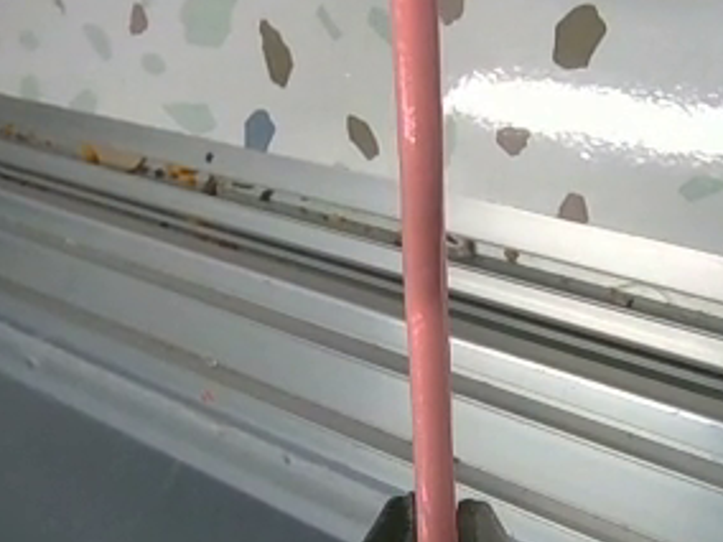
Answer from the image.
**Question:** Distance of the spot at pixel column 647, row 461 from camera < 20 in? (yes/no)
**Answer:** yes

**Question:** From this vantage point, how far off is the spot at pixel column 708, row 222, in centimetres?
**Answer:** ~22.8 cm

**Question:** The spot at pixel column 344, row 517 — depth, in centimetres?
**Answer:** ~33.8 cm

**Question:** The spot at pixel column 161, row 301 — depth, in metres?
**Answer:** ~0.380 m

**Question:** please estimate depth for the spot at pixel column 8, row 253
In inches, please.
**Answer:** ~17.5 in

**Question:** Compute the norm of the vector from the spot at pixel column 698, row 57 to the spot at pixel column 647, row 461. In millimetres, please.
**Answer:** ~102 mm

